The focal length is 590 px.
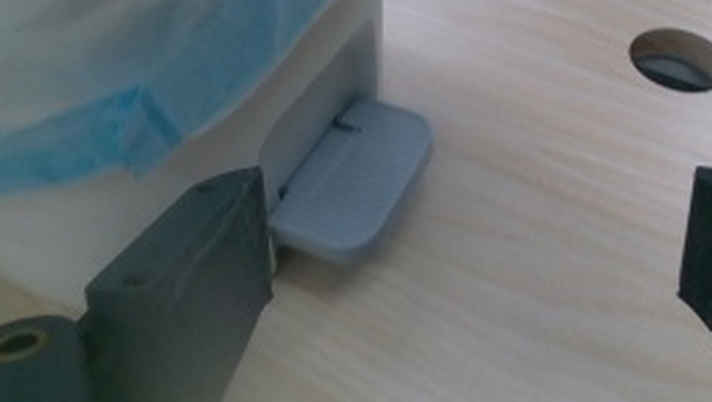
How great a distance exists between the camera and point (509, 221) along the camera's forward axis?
23.0cm

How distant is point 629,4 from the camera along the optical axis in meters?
0.305

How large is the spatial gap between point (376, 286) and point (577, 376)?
76mm

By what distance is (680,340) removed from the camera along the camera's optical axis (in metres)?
0.196

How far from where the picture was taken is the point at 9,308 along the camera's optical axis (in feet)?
0.750

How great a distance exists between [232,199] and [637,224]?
187mm

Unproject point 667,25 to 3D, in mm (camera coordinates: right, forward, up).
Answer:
(165, 292, 93)

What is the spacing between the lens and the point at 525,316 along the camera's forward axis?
20.7 cm

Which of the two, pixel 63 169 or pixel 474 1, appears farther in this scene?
pixel 474 1

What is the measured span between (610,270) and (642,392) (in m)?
0.045

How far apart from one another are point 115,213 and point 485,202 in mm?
134

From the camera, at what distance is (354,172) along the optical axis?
0.217 m

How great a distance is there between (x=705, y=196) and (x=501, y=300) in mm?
129

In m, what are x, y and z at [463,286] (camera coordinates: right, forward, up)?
(0.040, 0.217, -0.031)

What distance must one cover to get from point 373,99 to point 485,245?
0.074 metres

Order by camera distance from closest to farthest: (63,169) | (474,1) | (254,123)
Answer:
1. (63,169)
2. (254,123)
3. (474,1)

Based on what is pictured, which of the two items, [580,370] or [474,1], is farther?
[474,1]

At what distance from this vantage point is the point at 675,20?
294 millimetres

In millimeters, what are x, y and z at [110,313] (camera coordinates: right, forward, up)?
(-27, 69, -12)

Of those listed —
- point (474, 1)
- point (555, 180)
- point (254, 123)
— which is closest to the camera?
point (254, 123)

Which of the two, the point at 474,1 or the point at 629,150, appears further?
the point at 474,1

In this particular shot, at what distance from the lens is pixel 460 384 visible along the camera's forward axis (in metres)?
0.196

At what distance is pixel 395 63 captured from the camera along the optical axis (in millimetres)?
289
